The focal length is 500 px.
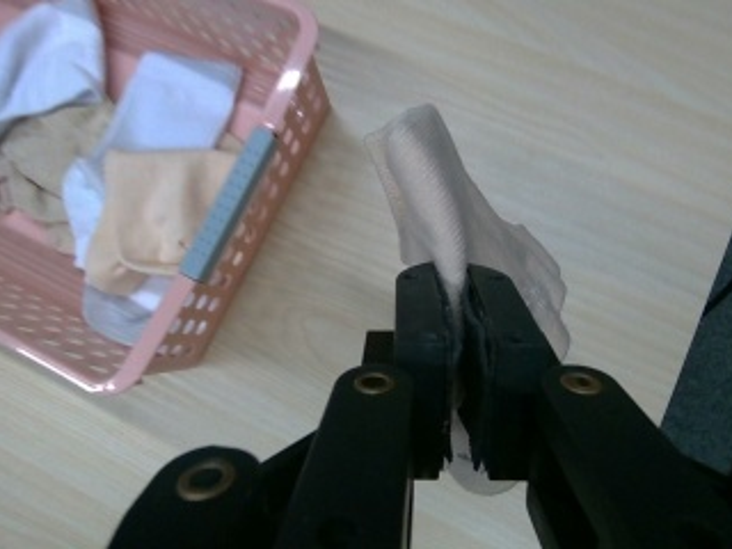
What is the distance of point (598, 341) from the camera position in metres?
0.280

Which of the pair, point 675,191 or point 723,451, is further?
point 723,451

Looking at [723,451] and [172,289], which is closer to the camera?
[172,289]

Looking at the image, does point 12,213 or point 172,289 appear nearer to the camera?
point 172,289

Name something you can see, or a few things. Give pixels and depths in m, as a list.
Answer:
- beige sock [442,191]: 0.108 m

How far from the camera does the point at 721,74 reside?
294 millimetres

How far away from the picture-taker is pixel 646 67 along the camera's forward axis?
0.302 metres

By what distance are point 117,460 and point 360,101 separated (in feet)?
0.887

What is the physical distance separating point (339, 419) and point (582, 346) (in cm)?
25.3

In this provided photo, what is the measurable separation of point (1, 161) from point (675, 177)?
0.424m

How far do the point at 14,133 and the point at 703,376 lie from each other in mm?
1060

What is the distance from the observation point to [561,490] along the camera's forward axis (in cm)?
6.5

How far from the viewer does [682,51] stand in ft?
0.983

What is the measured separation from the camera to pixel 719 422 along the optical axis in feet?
2.850

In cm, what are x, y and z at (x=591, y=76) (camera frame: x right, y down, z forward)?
(14.4, -12.7, 30.7)

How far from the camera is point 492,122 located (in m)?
0.312

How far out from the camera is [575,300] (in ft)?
0.939

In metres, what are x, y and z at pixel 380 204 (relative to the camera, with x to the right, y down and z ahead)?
(0.010, -0.044, 0.314)
